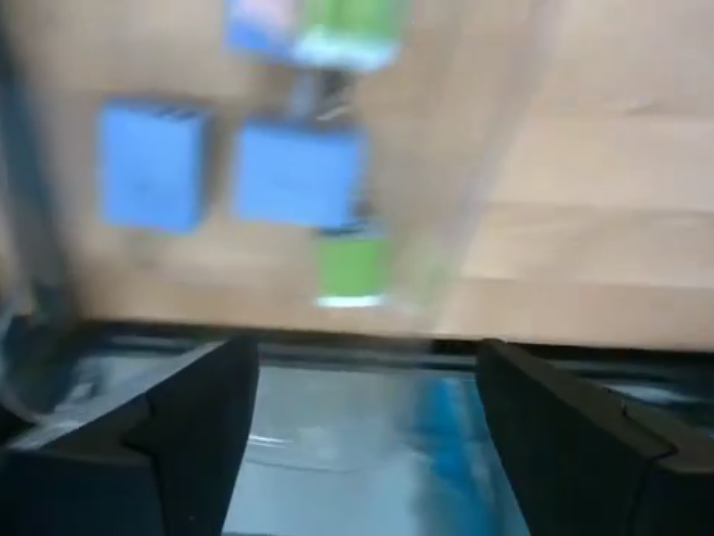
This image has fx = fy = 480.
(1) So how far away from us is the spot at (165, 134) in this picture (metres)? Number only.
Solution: 0.206
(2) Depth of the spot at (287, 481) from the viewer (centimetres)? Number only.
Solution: 37.5
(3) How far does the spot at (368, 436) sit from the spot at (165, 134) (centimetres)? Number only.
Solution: 25.0
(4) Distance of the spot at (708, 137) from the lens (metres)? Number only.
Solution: 0.244
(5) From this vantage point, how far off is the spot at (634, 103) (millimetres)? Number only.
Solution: 235
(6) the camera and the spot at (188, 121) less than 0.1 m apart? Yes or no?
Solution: no
